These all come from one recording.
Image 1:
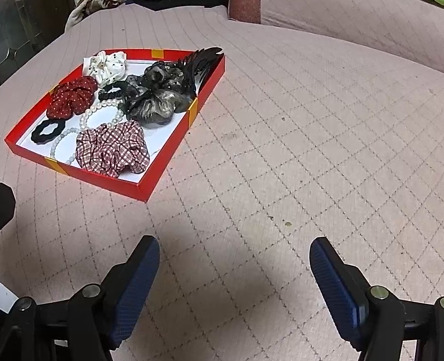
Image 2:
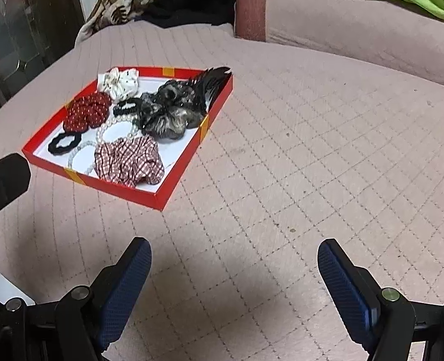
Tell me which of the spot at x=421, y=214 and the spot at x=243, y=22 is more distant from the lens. spot at x=243, y=22
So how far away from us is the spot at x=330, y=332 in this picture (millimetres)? 177
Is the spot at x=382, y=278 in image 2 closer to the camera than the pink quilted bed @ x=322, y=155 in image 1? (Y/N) Y.
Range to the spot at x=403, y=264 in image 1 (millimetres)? 190
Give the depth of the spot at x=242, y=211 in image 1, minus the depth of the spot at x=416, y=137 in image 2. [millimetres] -91
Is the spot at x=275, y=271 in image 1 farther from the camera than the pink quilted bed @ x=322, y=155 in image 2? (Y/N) N.
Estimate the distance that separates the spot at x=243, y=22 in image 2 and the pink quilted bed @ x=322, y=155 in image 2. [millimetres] 505
